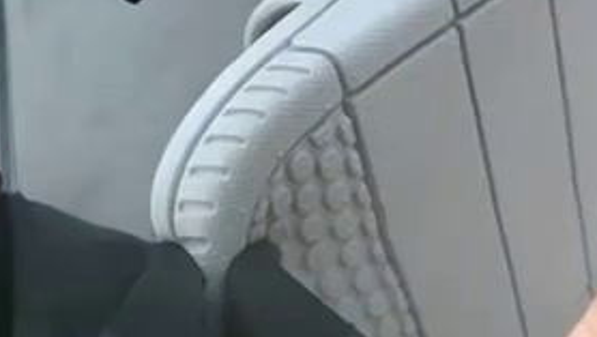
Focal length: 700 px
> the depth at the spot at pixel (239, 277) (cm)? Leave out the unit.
9.2
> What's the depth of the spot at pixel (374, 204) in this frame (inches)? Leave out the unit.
5.1
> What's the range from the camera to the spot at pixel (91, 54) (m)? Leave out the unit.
2.351
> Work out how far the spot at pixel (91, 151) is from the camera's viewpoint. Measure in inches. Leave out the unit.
88.5
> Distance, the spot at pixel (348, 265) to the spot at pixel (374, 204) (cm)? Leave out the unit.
1.2
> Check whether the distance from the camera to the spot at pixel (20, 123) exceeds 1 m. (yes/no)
yes
